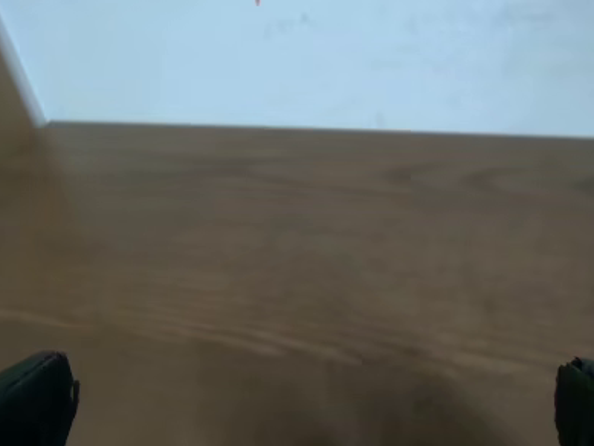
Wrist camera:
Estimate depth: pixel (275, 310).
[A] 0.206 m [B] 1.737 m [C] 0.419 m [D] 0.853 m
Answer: [C]
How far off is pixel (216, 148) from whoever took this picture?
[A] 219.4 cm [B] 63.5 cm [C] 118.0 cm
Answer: [B]
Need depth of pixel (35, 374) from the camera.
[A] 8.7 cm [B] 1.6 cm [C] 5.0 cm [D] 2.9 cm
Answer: [A]
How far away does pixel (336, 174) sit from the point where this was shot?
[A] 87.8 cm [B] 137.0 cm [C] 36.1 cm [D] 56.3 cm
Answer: [D]
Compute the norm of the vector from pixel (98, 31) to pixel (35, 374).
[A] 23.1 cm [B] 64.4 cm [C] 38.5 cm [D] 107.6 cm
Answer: [B]
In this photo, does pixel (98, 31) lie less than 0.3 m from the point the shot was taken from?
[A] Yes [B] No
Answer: [B]
